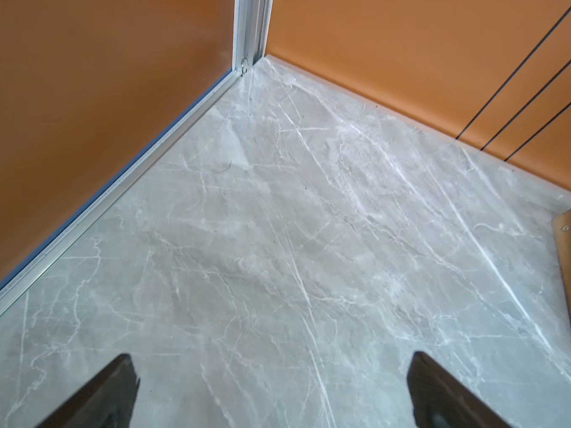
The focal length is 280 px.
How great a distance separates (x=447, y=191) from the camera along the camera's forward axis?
1.091 feet

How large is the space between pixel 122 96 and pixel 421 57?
0.362 meters

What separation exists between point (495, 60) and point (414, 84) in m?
0.090

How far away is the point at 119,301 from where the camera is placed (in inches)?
7.87

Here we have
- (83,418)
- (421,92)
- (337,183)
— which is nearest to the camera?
(83,418)

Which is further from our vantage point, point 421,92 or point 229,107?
point 421,92

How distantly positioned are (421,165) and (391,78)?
14.0 centimetres

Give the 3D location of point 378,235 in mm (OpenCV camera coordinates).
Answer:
(89, 20, 279)

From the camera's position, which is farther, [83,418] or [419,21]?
[419,21]

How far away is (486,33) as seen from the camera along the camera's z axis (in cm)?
33.2

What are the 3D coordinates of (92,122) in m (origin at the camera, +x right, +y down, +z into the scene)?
(-0.164, -0.073, 0.229)

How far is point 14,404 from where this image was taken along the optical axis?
160mm

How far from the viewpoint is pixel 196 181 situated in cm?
26.7

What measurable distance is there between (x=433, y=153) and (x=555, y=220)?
14.7 cm

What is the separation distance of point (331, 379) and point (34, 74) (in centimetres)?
28.1

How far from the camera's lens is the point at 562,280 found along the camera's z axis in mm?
297

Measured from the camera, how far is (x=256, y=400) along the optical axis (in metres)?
0.187

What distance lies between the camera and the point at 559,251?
1.031 ft

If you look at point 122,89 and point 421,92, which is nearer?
point 122,89

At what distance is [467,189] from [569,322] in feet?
0.479

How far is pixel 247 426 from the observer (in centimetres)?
17.9

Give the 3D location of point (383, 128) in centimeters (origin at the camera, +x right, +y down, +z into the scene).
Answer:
(12.6, -10.4, 36.9)

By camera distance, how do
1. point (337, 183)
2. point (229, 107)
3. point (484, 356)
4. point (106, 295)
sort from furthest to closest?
point (229, 107), point (337, 183), point (484, 356), point (106, 295)
